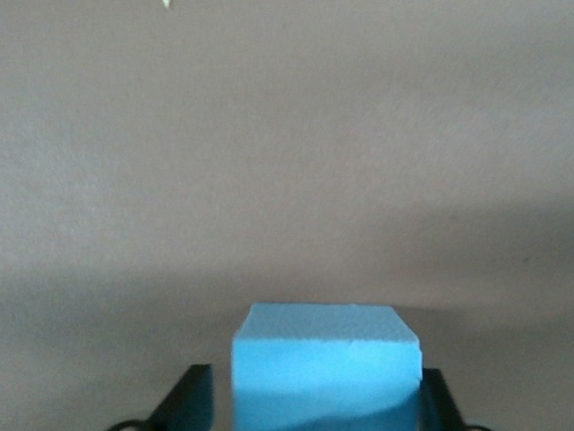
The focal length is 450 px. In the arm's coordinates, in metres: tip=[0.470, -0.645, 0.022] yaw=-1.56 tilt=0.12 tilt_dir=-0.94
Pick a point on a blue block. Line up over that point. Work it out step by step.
Blue block: at (324, 402)
Going straight down, the gripper lands at: (315, 402)
Offset right in the image ≈ 0.002 m
Offset up in the image ≈ 0.010 m
Image right, in the arm's axes = (cos(yaw), sin(yaw)) = (cos(-1.56), sin(-1.56)) = (0.011, -1.000)
Image up, in the arm's axes = (-sin(yaw), cos(yaw)) = (1.000, 0.011)
Move = offset right × image right + offset up × image up = 0.002 × (0.011, -1.000) + 0.010 × (1.000, 0.011) = (0.010, -0.002) m
New position = tip + move = (0.470, -0.645) + (0.010, -0.002) = (0.480, -0.647) m
Length of the move = √(0.010² + (-0.002)²) = 0.010 m
Lined up already (within 0.02 m)? 0.010 < 0.02, so yes
